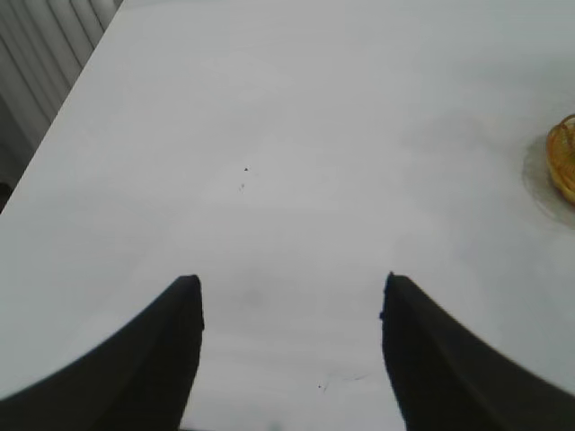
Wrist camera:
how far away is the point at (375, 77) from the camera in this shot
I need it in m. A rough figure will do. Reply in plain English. The distance between the lens and the point at (375, 77) is 0.53 m.
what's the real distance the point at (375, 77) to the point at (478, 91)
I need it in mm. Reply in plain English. The point at (375, 77) and the point at (478, 91) sit about 113 mm from each other.
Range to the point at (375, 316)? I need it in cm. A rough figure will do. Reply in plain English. Relative to the camera, the point at (375, 316) sits at a depth of 36 cm.
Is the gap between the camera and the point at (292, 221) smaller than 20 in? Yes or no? yes
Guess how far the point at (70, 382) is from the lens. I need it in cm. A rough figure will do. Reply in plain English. The depth of the point at (70, 382) is 7 cm.
